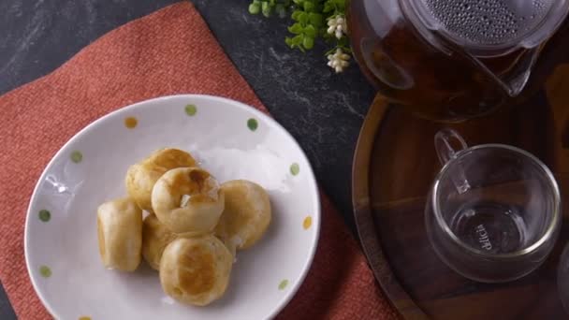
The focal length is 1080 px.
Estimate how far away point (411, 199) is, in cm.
72.0
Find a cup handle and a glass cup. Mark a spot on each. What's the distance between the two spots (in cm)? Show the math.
Cup handle: pixel (450, 154), depth ≈ 72.2 cm
Glass cup: pixel (490, 210), depth ≈ 72.7 cm
Offset across the image ≈ 4.7 cm
Depth offset = 72.7 - 72.2 = 0.5 cm
Straight-line distance = √(offset across the image² + depth offset²) = √(4.7² + 0.5²) = 4.7 cm
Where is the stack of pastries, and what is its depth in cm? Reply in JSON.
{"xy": [182, 225], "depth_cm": 68.5}
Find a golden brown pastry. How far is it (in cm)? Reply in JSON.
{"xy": [196, 269], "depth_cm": 68.6}
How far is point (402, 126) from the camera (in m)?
0.744
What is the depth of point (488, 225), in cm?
72.4
